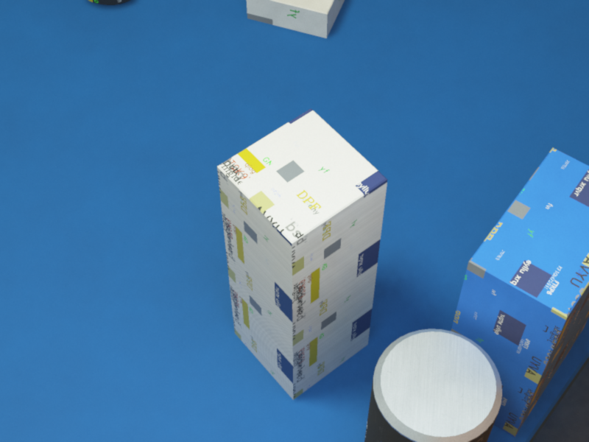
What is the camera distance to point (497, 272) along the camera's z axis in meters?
0.561

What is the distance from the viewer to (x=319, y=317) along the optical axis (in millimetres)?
627

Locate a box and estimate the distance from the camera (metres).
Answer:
(531, 285), 0.556 metres

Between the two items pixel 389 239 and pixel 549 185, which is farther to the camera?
pixel 389 239

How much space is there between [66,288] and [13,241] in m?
0.061

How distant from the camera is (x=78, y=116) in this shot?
0.841 m

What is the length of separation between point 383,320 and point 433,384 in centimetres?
15.2

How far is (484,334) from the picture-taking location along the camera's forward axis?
609 millimetres

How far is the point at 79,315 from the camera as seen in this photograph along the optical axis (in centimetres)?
73.4

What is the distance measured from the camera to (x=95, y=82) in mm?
863

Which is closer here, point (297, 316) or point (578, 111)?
point (297, 316)

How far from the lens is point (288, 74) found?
0.867m

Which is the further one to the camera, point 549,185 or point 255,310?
point 255,310

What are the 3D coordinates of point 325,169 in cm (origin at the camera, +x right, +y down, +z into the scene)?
(1.7, -2.8, 56.3)

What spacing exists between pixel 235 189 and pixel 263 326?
0.130 m

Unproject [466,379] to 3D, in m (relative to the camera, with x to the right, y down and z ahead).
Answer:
(0.098, 0.091, 0.583)

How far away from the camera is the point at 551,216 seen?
0.582 meters

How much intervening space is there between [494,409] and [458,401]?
0.021 meters
